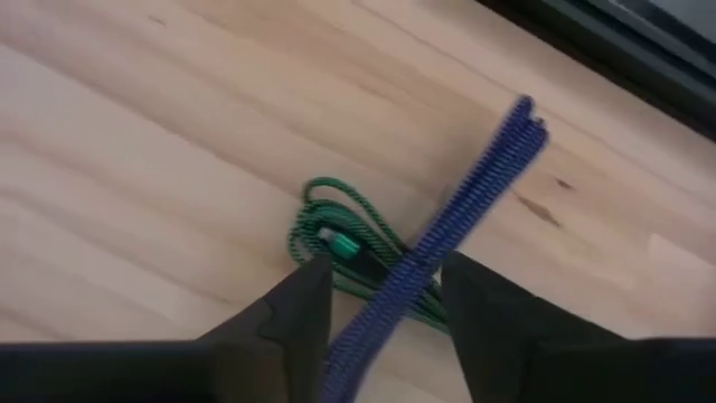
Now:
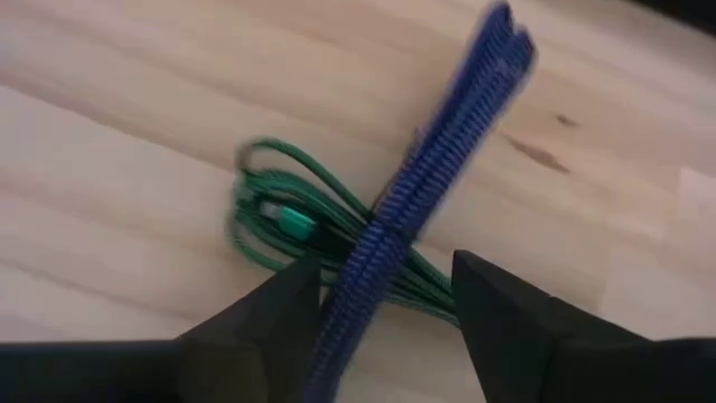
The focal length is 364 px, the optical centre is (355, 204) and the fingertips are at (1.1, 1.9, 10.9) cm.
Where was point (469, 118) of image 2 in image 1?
[492, 184]
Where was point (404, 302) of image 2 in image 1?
[419, 317]
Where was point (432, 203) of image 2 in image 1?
[454, 246]
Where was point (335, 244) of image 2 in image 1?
[374, 267]
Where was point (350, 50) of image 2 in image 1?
[400, 108]
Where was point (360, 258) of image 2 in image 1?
[395, 281]
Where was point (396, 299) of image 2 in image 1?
[414, 314]
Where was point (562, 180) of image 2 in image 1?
[554, 232]
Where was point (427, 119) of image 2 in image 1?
[460, 178]
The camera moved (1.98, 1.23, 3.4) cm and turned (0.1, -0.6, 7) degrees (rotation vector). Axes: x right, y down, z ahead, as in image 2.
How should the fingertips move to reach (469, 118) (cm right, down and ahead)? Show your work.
Same point in image 1: (492, 184)
Lens distortion: small
With the camera's turn undone = (492, 184) rotated by (-0.1, 0.6, -7) degrees = (493, 168)
Shift in y = 168 - 118 = 50 px
Pixels from centre = 168 - 204 = -36 px
Depth = (focal length * move down - pixels from centre * move ahead) / shift = (364 * 1.23 - (-36) * 3.4) / 50 = (447.72 - (-122.4)) / 50 = 570.12 / 50 = 11.4 cm
Right of the camera = (x - centre x) * depth / focal length = (469 - 355) * 11.4 / 364 = 3.6 cm
Down from the camera = (y - centre y) * depth / focal length = (118 - 204) * 11.4 / 364 = -2.7 cm
From the fingertips = (right, down, depth) - fingertips = (3.6, -2.7, 11.4) - (1.1, 1.9, 10.9) = (2.5, -4.6, 0.5) cm
Would the fingertips close on that exact spot? no
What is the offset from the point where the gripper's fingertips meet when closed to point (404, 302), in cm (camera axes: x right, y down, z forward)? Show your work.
Same point in image 1: (419, 317)
Lens distortion: small
With the camera's turn undone = (419, 317) rotated by (-0.1, 0.6, -7) degrees = (436, 309)
Shift in x = 436 - 404 = 32 px
Pixels from centre = 436 - 355 = 81 px
Depth = (focal length * move right - pixels from centre * move ahead) / shift = (364 * 1.98 - 81 * 3.4) / 32 = (720.72 - 275.4) / 32 = 445.32 / 32 = 13.9 cm
Right of the camera = (x - centre x) * depth / focal length = (404 - 355) * 13.9 / 364 = 1.9 cm
Down from the camera = (y - centre y) * depth / focal length = (302 - 204) * 13.9 / 364 = 3.7 cm
From the fingertips = (right, down, depth) - fingertips = (1.9, 3.7, 13.9) - (1.1, 1.9, 10.9) = (0.8, 1.8, 3.0) cm
Would the fingertips close on that exact spot? no
